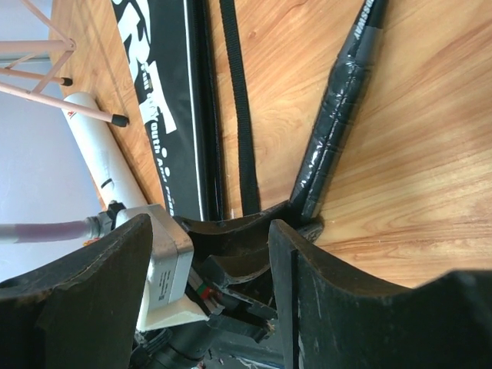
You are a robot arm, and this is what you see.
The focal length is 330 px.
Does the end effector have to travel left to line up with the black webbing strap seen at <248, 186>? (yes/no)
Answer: no
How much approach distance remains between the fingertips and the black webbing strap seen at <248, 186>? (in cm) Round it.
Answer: 13
